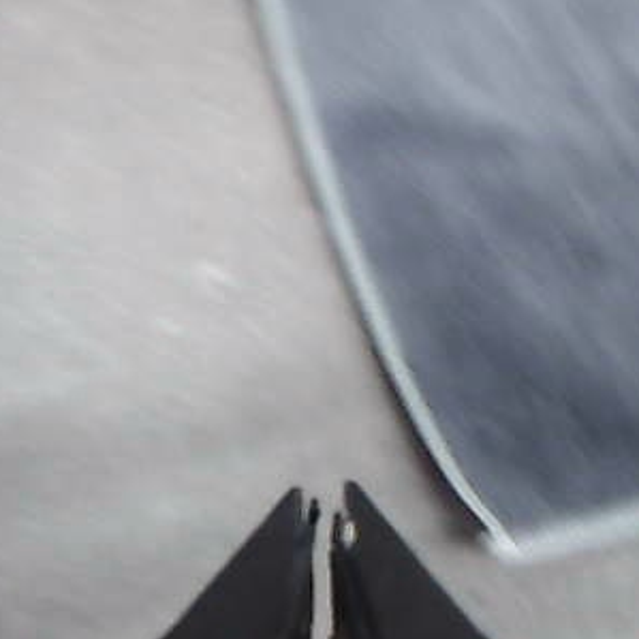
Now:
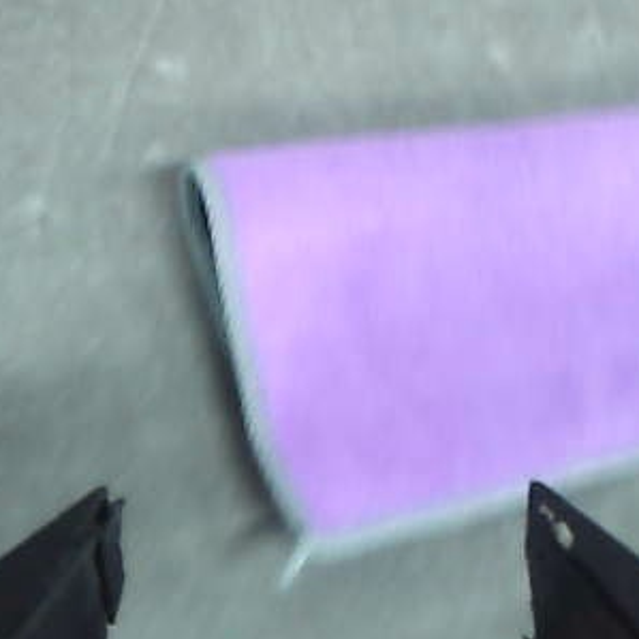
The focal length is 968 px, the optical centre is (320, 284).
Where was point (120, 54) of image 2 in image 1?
[275, 129]
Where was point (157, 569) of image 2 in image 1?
hidden
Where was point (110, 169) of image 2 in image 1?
[276, 233]
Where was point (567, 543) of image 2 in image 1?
on the gripper
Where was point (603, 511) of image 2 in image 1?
out of view
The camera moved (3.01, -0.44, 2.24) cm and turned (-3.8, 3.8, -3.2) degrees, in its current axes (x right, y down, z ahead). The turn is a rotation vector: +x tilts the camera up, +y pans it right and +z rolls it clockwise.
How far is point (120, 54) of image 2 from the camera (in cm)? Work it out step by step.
In image 1: (275, 129)
Lens distortion: small
With the camera's turn undone = (275, 129) rotated by (3.8, -3.8, 3.2) degrees = (220, 57)
Shift in x = 220 - 120 = 100 px
Pixels from centre = 220 - 320 = -100 px
Depth = (focal length * move right - pixels from centre * move ahead) / shift = (968 * 3.01 - (-100) * 2.24) / 100 = (2913.68 - (-224)) / 100 = 3137.68 / 100 = 31.4 cm
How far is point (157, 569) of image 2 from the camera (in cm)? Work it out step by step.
In image 1: hidden, so can't triangulate
Estimated depth ≈ 26.1 cm
